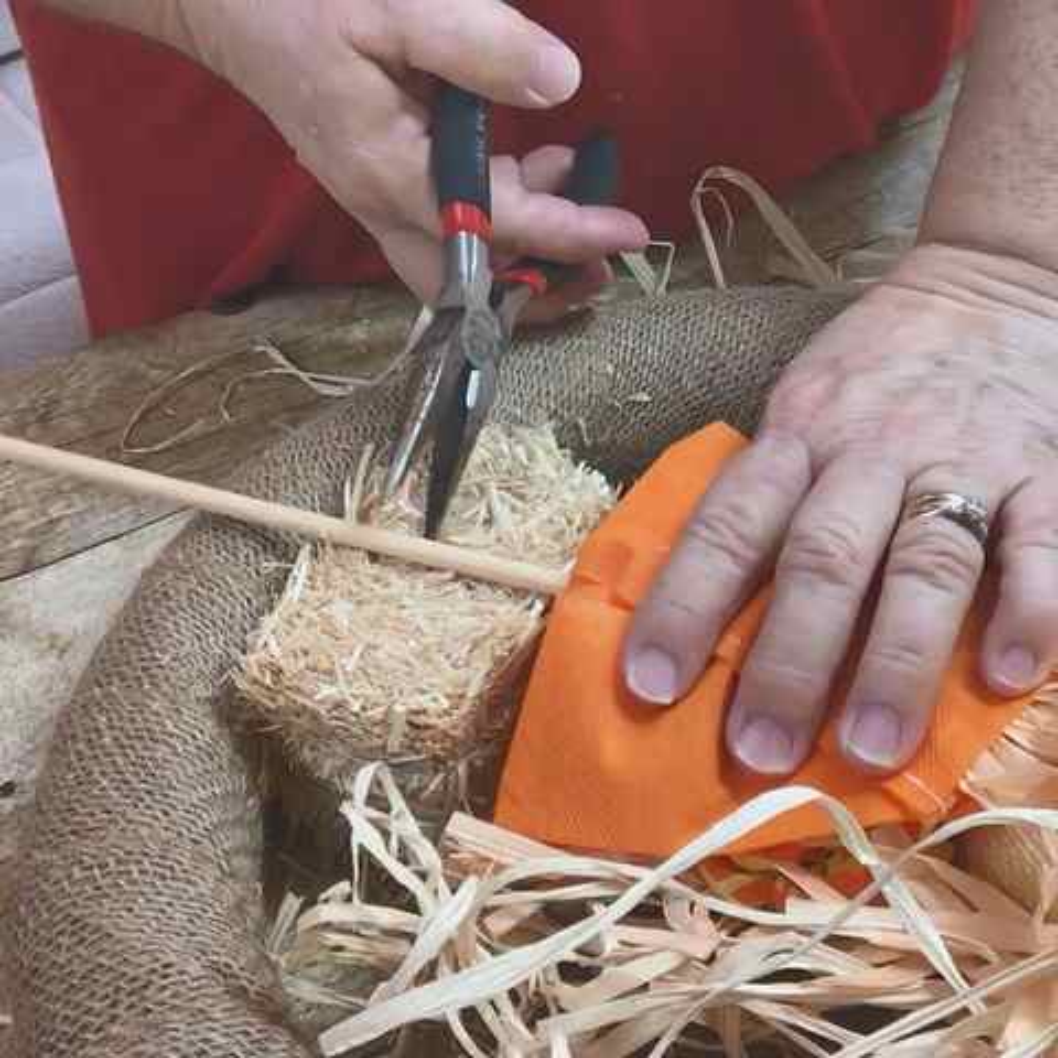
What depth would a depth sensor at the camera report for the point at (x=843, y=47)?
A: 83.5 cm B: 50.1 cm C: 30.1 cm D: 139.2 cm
A
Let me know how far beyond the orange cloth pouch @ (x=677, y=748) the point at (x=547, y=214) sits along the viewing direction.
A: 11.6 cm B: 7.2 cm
A
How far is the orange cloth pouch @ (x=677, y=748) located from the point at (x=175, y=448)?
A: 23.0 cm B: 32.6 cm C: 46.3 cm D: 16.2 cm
A
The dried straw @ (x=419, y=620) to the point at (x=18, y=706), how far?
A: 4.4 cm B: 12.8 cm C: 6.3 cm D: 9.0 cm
B
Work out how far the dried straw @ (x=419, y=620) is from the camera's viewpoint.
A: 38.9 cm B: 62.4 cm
B
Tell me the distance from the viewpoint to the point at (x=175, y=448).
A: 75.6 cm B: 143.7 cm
A
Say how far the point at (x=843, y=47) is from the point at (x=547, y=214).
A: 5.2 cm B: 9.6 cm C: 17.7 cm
C
